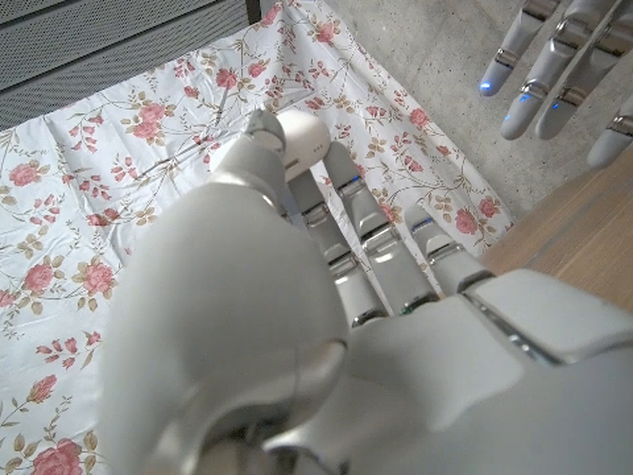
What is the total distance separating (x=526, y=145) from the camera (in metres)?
0.75

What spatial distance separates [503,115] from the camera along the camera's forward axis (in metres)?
0.77

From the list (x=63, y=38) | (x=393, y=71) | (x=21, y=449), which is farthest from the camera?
(x=63, y=38)

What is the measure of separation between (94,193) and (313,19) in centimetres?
76.8

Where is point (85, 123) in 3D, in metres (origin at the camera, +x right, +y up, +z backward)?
(-0.545, 0.248, -0.741)

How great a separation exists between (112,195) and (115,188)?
19mm

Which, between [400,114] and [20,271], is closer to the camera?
[20,271]

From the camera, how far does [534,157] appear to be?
75.0 cm

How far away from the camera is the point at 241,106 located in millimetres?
802

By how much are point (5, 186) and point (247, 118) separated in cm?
52.7

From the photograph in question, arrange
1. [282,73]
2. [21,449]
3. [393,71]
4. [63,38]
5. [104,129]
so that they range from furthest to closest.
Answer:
[63,38] → [393,71] → [282,73] → [104,129] → [21,449]

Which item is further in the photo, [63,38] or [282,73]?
[63,38]

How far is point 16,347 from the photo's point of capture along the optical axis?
581 mm

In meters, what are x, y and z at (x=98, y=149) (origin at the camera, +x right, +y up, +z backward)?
(-0.507, 0.188, -0.728)

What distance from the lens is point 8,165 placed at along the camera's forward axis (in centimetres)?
68.7

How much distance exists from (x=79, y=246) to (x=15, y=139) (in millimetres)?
284

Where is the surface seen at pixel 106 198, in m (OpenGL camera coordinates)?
(-0.468, 0.079, -0.694)

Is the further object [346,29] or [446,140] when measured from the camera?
[346,29]

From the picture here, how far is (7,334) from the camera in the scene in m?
0.59

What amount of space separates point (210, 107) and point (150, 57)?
3.388ft

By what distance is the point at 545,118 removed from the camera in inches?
7.24

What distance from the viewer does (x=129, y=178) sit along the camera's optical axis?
0.72m

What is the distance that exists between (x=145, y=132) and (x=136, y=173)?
102 millimetres
